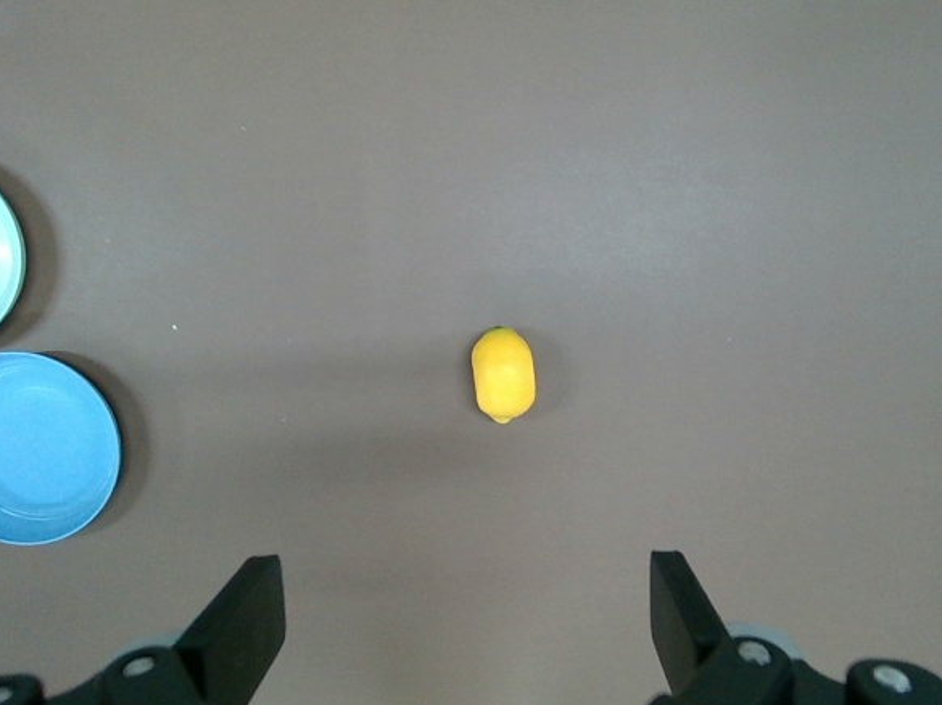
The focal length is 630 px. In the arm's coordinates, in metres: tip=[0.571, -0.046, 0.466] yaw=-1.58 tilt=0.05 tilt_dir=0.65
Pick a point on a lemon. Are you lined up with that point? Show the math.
Lemon: pixel (501, 358)
Spot straight below the gripper: (506, 368)
Error right in the picture ≈ -0.004 m
Error up in the picture ≈ 0.009 m
Picture right, in the arm's axes = (cos(yaw), sin(yaw)) = (cos(-1.58), sin(-1.58)) = (-0.009, -1.000)
Picture up, in the arm's axes = (-sin(yaw), cos(yaw)) = (1.000, -0.009)
Move = error right × picture right + error up × picture up = -0.004 × (-0.009, -1.000) + 0.009 × (1.000, -0.009) = (0.009, 0.004) m
Goal = tip + move = (0.571, -0.046) + (0.009, 0.004) = (0.580, -0.042) m
Length of the move = √(0.009² + 0.004²) = 0.010 m
Lined up (within 0.02 m)? 0.010 < 0.02, so yes
